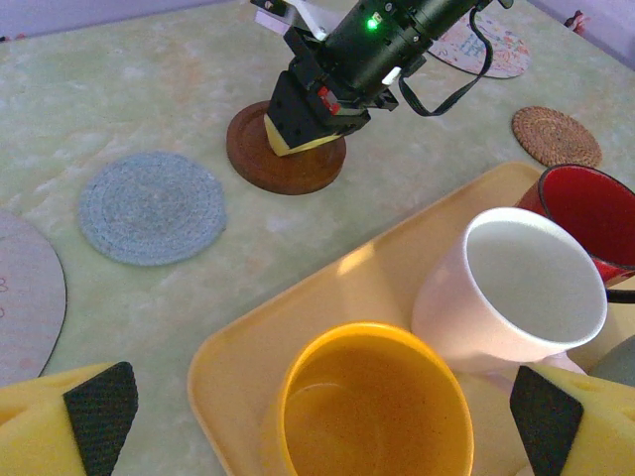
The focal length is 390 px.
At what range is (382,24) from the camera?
24.6 cm

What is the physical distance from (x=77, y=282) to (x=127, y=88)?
0.203 m

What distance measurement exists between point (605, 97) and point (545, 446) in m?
0.604

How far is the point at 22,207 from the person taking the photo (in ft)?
0.923

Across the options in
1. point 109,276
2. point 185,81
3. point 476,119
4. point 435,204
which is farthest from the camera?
point 476,119

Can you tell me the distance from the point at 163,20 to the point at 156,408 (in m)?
0.409

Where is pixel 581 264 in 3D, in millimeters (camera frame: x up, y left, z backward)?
(-15, -148, -216)

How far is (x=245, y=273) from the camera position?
28.7cm

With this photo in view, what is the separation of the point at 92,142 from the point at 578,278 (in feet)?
1.205

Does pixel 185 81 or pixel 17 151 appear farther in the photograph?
pixel 185 81

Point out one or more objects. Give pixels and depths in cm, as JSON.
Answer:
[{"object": "yellow cup", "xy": [375, 412], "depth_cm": 23.6}]

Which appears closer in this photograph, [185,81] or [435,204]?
[435,204]

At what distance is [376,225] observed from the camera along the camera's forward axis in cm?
33.3

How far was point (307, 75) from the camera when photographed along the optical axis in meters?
0.263

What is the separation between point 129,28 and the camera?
1.364 ft

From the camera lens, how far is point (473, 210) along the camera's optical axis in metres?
0.358

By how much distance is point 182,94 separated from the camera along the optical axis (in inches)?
14.77

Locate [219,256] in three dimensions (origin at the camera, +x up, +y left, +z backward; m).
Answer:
(-0.014, 0.073, -0.290)
